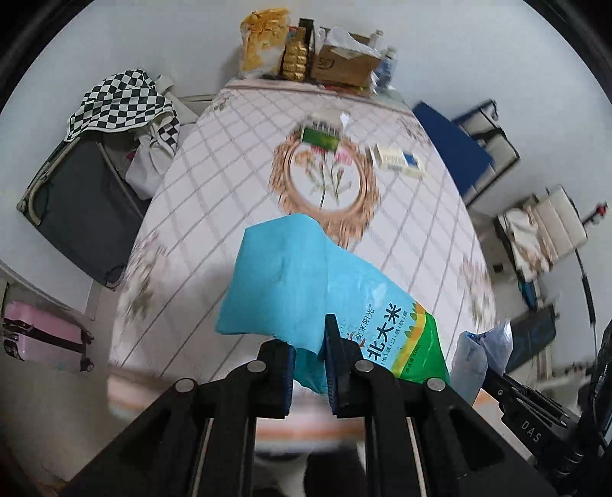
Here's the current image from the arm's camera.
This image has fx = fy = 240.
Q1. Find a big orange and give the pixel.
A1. big orange not visible

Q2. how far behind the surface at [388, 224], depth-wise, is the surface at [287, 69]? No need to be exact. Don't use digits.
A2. nineteen centimetres

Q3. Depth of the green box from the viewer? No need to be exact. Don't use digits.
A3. fifty centimetres

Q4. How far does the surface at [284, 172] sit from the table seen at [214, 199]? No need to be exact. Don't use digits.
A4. sixteen centimetres

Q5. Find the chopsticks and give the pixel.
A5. not in the image

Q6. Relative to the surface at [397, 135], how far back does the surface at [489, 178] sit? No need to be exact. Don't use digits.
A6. sixteen centimetres

